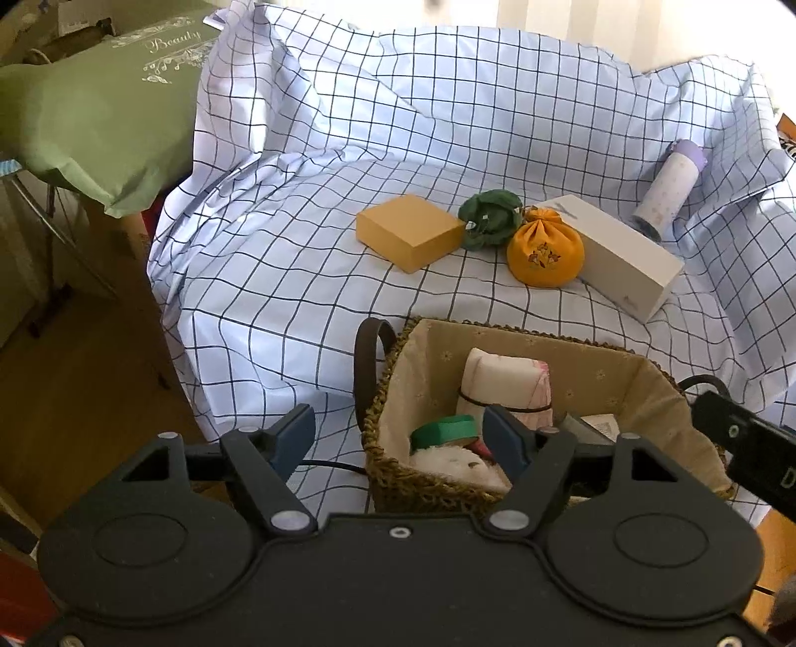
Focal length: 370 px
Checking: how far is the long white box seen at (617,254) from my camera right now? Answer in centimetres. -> 32.6 centimetres
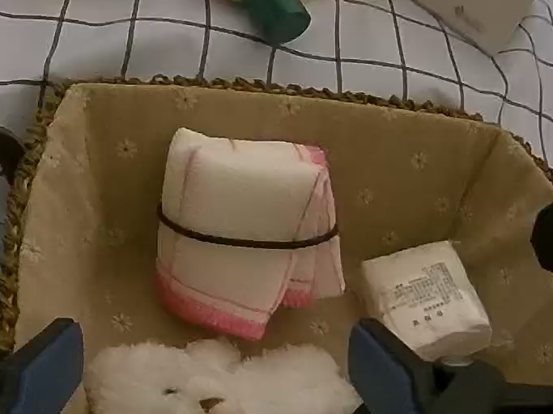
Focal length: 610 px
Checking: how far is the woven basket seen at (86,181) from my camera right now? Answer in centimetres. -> 23.9 centimetres
